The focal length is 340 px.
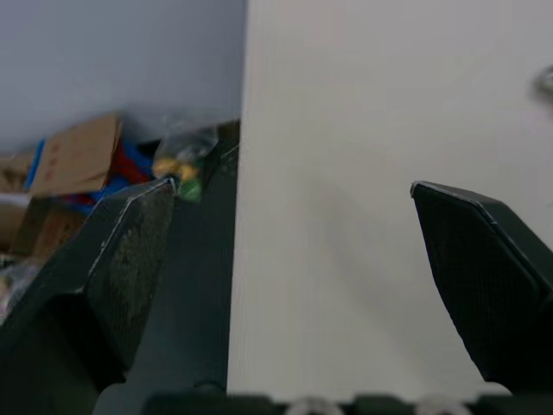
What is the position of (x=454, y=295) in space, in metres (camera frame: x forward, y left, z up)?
(0.079, -0.042, -0.021)

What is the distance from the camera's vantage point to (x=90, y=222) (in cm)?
6.6

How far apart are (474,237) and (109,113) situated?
1011mm

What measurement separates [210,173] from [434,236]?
927 mm

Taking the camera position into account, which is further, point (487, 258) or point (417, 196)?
point (417, 196)

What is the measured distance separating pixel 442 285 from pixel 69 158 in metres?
1.034

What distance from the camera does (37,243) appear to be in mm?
944

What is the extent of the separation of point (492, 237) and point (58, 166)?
1068mm

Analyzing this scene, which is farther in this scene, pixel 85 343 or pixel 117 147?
pixel 117 147

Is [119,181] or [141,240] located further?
[119,181]

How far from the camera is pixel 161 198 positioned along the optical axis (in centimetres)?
8.8

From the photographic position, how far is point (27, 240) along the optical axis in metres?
0.931

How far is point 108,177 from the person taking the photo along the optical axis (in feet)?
2.845

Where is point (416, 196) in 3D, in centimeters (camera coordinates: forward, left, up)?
(10.1, -4.2, 0.3)

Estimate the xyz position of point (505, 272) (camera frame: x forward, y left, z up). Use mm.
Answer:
(63, -43, -12)

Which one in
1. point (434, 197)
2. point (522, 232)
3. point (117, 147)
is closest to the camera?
point (522, 232)

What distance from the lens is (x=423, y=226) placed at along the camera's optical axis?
96mm

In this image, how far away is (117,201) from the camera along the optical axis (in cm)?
7.0

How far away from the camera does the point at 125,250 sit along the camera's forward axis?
6.6 cm

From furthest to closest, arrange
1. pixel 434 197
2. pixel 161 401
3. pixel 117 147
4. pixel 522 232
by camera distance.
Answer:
pixel 117 147 → pixel 434 197 → pixel 522 232 → pixel 161 401

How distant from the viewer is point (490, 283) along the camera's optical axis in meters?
0.067

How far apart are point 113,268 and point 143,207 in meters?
0.018
